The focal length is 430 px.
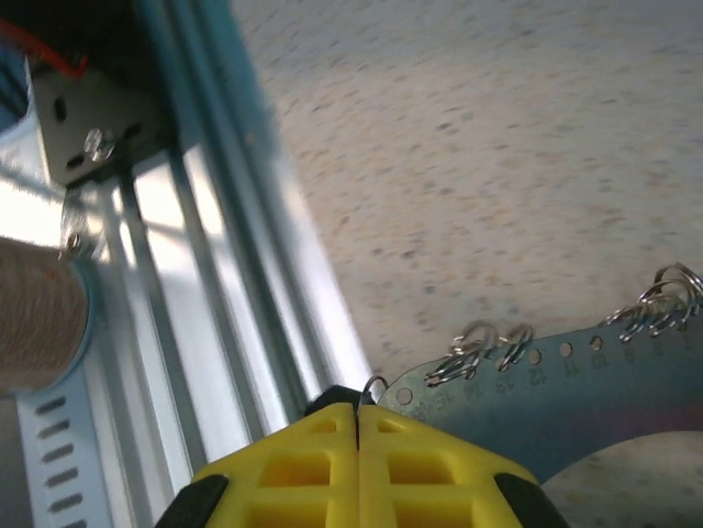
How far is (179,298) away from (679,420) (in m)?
0.197

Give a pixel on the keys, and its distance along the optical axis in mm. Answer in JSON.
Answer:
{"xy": [371, 387], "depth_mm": 169}

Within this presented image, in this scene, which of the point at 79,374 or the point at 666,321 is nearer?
the point at 666,321

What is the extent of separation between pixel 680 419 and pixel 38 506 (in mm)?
259

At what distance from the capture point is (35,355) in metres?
0.176

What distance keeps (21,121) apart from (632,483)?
341mm

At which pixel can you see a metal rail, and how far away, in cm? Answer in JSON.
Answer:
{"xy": [220, 253], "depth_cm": 19.7}

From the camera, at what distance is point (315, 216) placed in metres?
0.189

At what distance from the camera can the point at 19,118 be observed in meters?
0.247

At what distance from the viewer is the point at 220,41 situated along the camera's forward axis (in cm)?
22.6

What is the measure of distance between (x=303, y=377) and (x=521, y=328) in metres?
0.088

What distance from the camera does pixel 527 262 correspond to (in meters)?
0.164

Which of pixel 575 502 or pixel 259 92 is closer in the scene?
pixel 575 502

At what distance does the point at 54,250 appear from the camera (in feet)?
0.663

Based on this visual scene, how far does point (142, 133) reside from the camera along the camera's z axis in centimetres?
21.0

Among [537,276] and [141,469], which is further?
[141,469]

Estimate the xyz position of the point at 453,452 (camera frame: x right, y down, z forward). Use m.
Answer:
(0.016, 0.030, 0.070)

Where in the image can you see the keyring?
(514, 349)

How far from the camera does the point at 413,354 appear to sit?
16.7cm

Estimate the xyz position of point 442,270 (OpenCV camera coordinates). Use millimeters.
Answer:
(35, 1, 171)
